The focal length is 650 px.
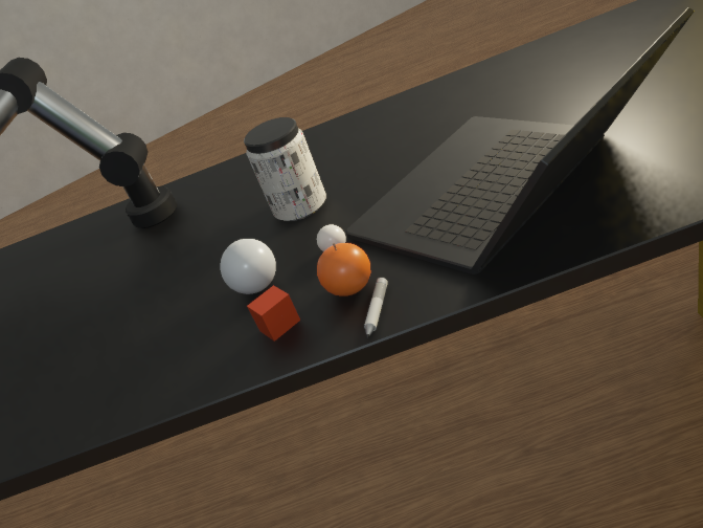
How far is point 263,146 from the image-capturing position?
91.5 centimetres

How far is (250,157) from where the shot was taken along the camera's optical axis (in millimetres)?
940

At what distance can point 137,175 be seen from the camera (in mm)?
1069

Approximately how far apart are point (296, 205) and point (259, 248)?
0.492 ft

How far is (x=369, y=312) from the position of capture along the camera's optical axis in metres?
0.755

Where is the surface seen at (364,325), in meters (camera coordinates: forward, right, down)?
(0.745, 0.015, 0.070)

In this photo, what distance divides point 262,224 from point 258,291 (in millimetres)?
182

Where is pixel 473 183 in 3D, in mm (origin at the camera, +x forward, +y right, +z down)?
(903, 167, -110)

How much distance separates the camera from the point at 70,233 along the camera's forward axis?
120.7cm

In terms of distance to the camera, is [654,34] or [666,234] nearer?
[666,234]

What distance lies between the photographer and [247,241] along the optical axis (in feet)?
2.779

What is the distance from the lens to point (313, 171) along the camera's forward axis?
0.972 m

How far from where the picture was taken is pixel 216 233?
103.9 centimetres

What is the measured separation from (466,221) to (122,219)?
0.666m

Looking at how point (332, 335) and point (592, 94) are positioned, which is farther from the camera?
point (592, 94)

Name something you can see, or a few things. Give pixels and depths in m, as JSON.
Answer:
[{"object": "block", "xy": [273, 312], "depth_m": 0.772}, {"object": "laptop", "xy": [491, 177], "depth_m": 0.902}, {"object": "jar", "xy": [285, 169], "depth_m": 0.935}, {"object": "ball", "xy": [330, 237], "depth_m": 0.867}]

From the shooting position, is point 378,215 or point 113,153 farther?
point 113,153

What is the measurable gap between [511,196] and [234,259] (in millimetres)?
367
